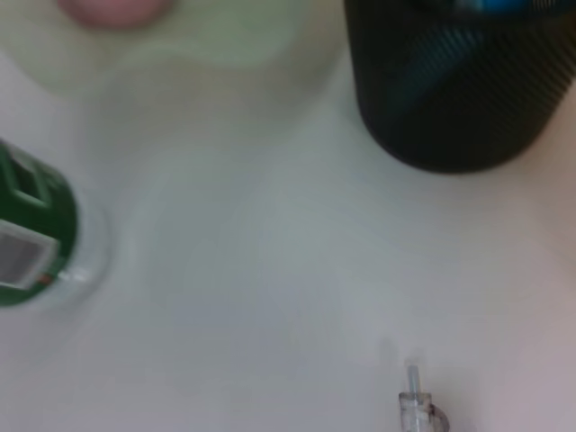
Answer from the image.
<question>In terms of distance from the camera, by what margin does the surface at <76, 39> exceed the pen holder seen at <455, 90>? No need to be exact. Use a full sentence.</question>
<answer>The front-to-back separation from the pen holder seen at <455, 90> back to the surface at <76, 39> is 106 millimeters.</answer>
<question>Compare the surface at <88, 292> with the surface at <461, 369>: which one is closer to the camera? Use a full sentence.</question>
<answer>Of the two, the surface at <88, 292> and the surface at <461, 369>, the one nearest the camera is the surface at <461, 369>.</answer>
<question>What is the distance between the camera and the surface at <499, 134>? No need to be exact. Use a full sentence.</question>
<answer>Looking through the camera, the surface at <499, 134> is about 187 millimeters away.</answer>
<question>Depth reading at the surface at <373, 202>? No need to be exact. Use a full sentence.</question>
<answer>The surface at <373, 202> has a depth from the camera of 222 millimeters.</answer>
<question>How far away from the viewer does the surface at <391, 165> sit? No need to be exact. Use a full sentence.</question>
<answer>The range from the camera to the surface at <391, 165> is 224 millimeters.</answer>
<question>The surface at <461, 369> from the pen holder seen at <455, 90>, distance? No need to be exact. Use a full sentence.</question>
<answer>The vector from the surface at <461, 369> to the pen holder seen at <455, 90> has a length of 102 millimeters.</answer>
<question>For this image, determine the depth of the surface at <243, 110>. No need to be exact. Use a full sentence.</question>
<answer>By my estimate, the surface at <243, 110> is 242 millimeters from the camera.</answer>
